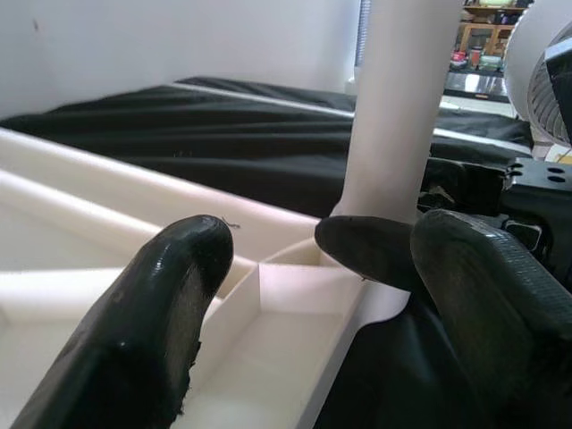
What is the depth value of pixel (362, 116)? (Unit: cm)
16.8 cm.

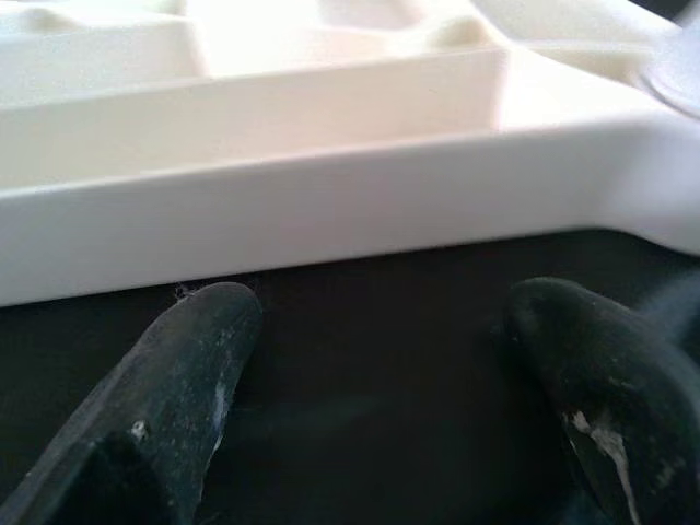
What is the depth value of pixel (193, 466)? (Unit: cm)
6.3 cm.

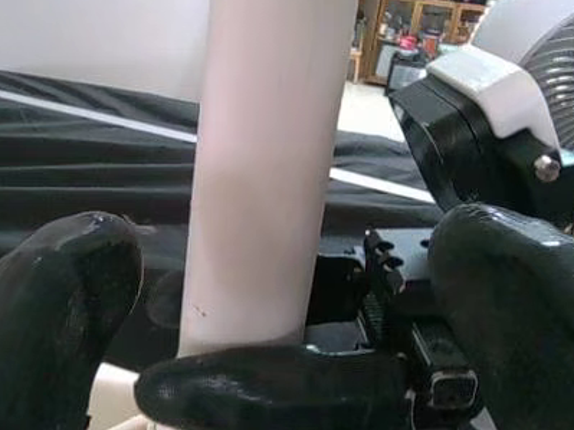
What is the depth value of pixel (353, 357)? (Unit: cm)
16.8 cm.

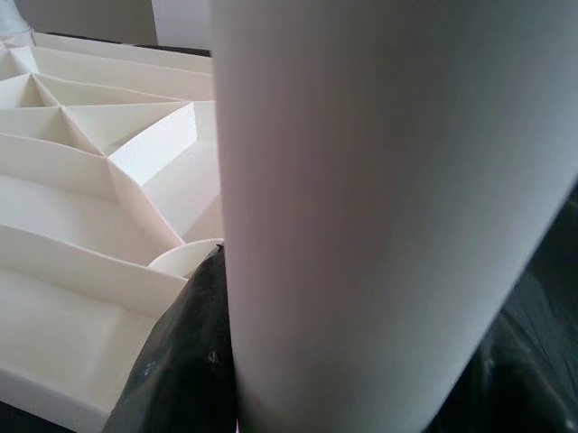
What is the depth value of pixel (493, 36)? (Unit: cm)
4.0 cm.

